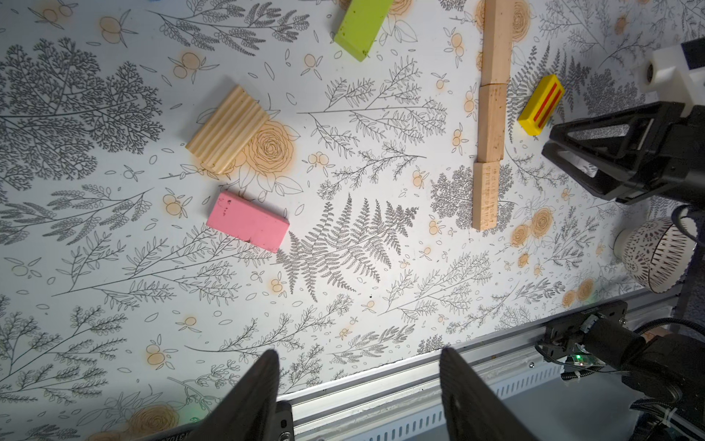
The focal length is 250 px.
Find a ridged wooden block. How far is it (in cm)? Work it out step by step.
Position in the image: (238, 118)
Endpoints: (202, 163), (254, 100)
Size in the image = sqrt((254 - 202)**2 + (163 - 100)**2) = 82 px
Real size ~ 6.0 cm
Distance from the camera = focal length * real size / size in the image = 250 * 6.0 / 82 = 18.3 cm
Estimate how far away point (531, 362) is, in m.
0.41
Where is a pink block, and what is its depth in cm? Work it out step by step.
Position in the image: (236, 218)
Endpoints: (241, 239), (256, 205)
Size in the image = sqrt((256 - 241)**2 + (239 - 205)**2) = 37 px
Real size ~ 3.0 cm
Distance from the camera = focal length * real size / size in the image = 250 * 3.0 / 37 = 20.3 cm
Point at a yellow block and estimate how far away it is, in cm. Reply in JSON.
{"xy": [544, 100], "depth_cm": 28.4}
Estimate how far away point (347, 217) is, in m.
0.25
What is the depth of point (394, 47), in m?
0.23
